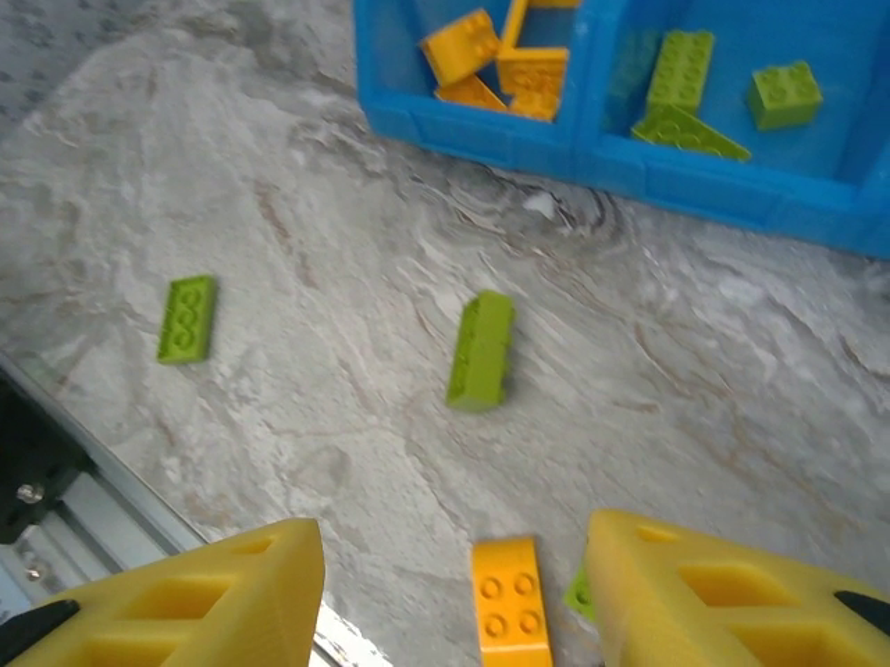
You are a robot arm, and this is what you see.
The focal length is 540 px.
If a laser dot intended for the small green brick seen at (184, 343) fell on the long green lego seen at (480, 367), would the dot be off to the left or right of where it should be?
right
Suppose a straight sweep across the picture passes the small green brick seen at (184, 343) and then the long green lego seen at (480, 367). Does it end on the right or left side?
right
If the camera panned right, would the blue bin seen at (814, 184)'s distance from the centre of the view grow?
no
